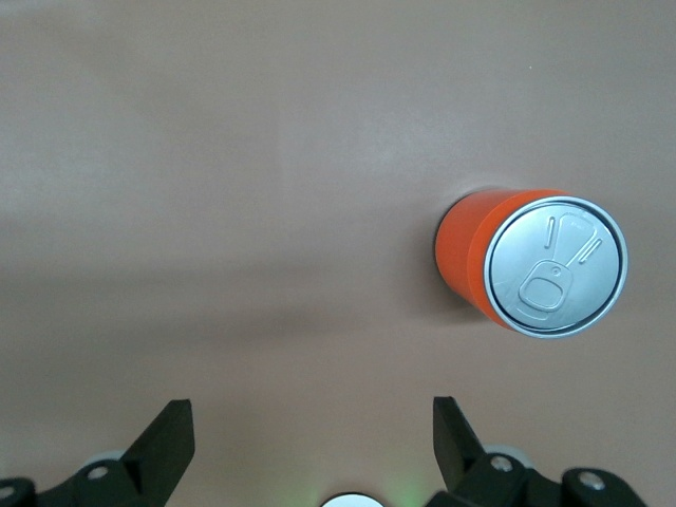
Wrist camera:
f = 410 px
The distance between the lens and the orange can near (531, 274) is 46.5 cm.
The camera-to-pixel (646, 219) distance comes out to 64.7 cm.
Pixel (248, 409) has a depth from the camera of 70.7 cm.
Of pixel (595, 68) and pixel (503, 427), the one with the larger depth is pixel (503, 427).
